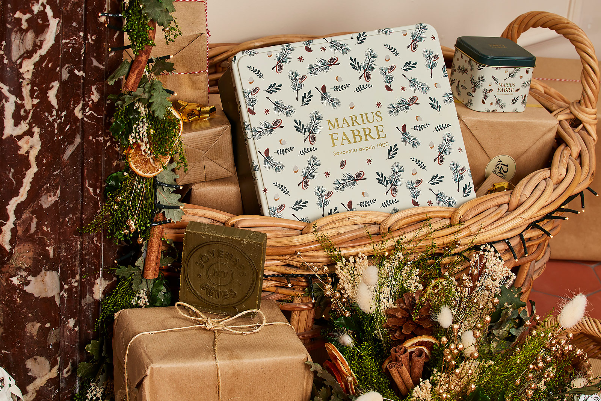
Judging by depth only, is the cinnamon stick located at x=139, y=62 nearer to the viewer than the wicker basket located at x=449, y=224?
yes

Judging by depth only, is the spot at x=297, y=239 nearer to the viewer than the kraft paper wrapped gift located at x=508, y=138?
yes

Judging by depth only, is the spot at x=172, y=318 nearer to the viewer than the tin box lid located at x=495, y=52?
yes

